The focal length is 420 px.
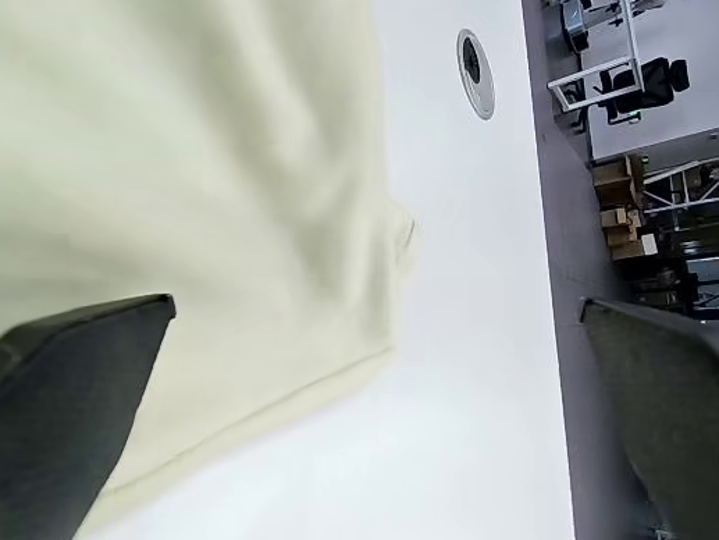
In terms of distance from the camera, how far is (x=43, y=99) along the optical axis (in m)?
0.091

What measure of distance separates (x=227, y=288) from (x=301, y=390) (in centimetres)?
4.4

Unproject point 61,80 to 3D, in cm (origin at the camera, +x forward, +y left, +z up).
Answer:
(9.4, 6.3, 4.0)

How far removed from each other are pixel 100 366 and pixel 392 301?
13.0 cm

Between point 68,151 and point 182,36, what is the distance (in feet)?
0.159

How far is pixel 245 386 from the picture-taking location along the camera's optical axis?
12.2 centimetres

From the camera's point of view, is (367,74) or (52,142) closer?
(52,142)

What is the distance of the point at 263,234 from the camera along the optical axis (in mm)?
133

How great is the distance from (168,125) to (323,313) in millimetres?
75

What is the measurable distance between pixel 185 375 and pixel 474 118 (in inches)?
10.74

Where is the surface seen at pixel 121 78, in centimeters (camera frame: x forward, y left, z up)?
(10.4, 5.6, 4.5)

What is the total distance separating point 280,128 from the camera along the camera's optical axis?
0.144 meters

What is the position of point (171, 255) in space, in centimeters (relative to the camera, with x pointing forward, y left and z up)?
(10.8, 4.7, 0.4)

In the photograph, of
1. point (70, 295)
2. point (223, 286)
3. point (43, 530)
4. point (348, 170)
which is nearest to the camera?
point (43, 530)

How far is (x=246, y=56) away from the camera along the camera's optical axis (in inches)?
5.39

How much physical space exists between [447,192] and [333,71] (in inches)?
4.40

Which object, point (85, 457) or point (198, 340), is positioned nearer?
point (85, 457)

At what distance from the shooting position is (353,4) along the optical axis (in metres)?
0.189

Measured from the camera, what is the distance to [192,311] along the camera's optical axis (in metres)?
0.111

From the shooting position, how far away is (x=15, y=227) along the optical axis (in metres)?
0.084

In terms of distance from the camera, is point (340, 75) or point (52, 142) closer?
point (52, 142)

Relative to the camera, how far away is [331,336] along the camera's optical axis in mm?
154

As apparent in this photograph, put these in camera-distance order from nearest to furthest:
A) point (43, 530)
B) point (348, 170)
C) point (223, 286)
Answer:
point (43, 530) < point (223, 286) < point (348, 170)
